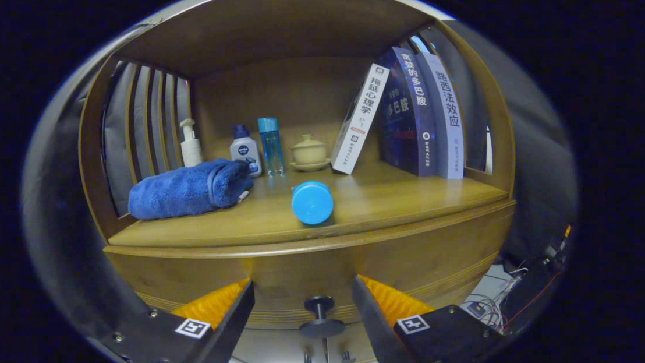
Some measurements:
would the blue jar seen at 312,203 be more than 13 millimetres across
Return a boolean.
true
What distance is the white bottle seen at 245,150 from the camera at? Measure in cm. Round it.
38 centimetres
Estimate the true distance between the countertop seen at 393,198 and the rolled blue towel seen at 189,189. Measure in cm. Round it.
22 centimetres
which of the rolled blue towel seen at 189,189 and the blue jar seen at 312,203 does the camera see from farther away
the rolled blue towel
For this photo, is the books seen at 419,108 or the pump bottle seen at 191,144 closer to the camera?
the books
